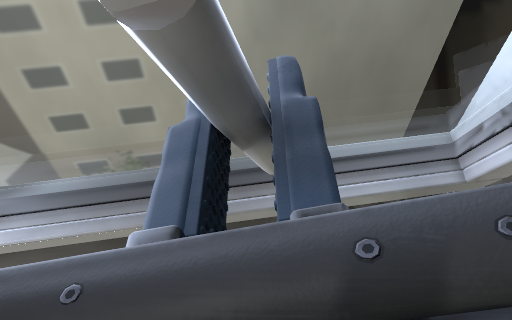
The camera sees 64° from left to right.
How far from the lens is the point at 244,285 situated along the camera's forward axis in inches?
2.48

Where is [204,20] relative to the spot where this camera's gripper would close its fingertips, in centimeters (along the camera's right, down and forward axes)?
(-0.7, 0.2, -8.0)

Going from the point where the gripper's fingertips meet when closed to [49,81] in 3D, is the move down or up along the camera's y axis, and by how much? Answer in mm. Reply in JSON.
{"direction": "up", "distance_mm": 433}

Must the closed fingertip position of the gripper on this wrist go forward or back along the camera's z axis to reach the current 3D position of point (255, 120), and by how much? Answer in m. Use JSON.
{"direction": "back", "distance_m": 0.038}

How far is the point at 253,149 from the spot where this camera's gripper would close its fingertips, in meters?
0.029

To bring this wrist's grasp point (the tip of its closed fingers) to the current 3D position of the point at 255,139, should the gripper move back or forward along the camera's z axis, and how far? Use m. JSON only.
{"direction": "back", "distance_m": 0.026}

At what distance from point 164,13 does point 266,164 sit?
0.318ft

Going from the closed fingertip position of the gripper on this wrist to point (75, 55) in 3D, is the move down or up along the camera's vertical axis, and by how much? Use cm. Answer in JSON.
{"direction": "up", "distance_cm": 55.7}

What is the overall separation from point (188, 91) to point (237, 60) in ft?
0.042

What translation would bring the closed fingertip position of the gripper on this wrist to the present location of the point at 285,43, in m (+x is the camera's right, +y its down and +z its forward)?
(0.179, -0.669, 2.285)

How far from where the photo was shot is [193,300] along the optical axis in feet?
0.208

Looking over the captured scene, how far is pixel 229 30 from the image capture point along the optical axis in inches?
3.29

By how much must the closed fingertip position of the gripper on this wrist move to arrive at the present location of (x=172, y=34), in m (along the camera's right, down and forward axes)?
(-0.012, 0.005, -0.082)

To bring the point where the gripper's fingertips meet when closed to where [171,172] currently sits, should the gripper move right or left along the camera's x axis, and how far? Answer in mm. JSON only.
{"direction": "left", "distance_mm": 20}

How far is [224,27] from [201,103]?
0.022 meters

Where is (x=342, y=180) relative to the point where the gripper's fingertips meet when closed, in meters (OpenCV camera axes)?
(0.119, 0.054, 0.396)

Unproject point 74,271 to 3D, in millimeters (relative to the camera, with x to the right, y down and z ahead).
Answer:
(-33, 20, 74)

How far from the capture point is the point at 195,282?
0.216ft

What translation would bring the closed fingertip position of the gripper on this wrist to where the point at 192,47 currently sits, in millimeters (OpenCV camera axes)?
(-9, 6, -77)

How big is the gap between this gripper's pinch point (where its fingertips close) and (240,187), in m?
0.391
